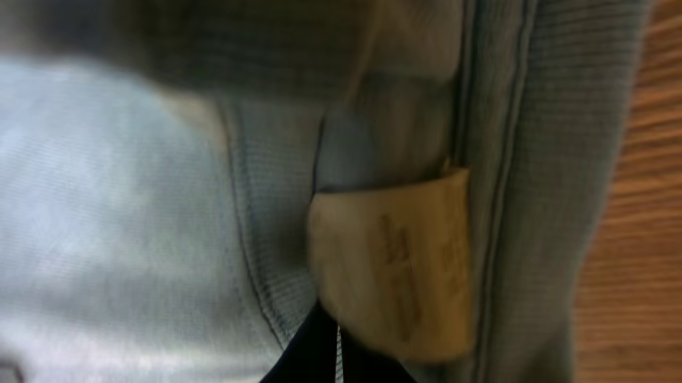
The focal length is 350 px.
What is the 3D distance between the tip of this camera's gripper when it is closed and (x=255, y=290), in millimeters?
26

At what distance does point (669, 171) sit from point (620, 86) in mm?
24

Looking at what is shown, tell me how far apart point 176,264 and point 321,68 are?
0.243 ft

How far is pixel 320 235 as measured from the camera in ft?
0.296

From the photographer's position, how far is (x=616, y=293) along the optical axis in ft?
0.303

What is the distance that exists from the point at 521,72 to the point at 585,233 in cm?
4.4

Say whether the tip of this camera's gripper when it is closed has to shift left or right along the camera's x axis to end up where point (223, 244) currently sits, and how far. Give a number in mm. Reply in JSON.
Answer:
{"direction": "left", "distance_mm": 33}

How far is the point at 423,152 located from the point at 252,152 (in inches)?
1.68

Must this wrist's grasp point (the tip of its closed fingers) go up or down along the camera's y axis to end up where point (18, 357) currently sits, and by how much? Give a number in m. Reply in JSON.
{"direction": "down", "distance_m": 0.031}

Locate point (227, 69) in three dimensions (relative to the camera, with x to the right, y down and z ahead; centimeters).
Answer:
(-2.6, -2.8, 8.0)

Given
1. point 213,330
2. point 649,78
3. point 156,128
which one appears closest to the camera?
point 649,78

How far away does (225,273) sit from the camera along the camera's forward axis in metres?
0.103

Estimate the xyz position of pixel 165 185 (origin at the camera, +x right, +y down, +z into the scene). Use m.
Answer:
(-0.049, -0.001, 0.097)

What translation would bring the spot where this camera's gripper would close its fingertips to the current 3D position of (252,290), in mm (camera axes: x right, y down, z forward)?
(-25, -5, 8)

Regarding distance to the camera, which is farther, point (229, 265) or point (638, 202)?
point (229, 265)

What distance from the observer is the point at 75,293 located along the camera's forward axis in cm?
11.8

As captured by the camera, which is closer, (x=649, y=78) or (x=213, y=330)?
(x=649, y=78)

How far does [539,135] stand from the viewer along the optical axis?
0.077m

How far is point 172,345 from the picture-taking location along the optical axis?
12.1 cm

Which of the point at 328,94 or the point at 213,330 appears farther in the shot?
the point at 213,330

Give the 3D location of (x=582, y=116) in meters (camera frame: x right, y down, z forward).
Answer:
(0.054, -0.016, 0.075)

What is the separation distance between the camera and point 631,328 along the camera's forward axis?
9.6 cm

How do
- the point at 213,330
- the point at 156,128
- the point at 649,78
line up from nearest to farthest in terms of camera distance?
the point at 649,78 → the point at 156,128 → the point at 213,330

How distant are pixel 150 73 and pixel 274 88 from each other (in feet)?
0.102

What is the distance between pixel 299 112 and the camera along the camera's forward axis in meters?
0.084

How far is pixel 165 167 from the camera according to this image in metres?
0.095

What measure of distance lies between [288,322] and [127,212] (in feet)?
0.192
